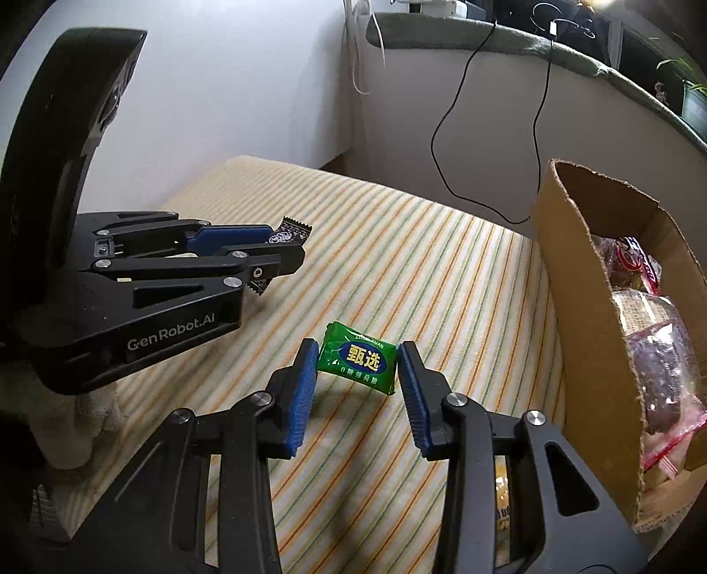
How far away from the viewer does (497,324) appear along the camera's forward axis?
0.481 feet

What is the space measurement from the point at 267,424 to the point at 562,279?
0.18 meters

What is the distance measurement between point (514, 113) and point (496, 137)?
59 millimetres

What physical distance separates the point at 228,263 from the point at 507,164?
48.5cm

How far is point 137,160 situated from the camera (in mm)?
216

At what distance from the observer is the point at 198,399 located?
0.12 m

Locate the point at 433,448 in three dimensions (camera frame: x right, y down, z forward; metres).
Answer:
(0.022, 0.047, 0.063)

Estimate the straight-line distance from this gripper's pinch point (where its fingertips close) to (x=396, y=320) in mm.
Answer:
35

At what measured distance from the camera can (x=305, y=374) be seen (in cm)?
9.3

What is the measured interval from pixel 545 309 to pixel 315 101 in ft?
1.57

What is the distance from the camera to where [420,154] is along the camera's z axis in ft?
1.59

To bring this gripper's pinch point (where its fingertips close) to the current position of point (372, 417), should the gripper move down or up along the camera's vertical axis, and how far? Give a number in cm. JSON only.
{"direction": "down", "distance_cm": 3.1}

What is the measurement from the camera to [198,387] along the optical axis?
0.13 meters

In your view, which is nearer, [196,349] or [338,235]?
[196,349]

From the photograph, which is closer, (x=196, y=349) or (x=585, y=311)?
(x=585, y=311)

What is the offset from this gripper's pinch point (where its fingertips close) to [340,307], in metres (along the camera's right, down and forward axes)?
(-0.010, -0.020, 0.031)

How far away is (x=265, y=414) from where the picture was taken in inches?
2.75

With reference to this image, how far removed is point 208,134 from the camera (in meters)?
0.29

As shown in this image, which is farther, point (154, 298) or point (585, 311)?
point (585, 311)

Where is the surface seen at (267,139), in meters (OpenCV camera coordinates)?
(-0.140, -0.222, 0.378)

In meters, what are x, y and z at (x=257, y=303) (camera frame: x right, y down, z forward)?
(-0.062, 0.015, 0.165)

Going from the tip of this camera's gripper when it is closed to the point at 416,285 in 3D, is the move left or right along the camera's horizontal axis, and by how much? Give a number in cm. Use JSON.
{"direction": "right", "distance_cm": 3.8}

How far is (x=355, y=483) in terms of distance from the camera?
99mm

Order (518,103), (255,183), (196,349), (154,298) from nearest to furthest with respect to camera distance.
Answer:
(154,298), (196,349), (255,183), (518,103)

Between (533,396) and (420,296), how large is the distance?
0.301 ft

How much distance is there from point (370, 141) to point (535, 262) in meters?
0.47

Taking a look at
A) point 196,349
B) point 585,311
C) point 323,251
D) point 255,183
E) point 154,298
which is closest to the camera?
point 154,298
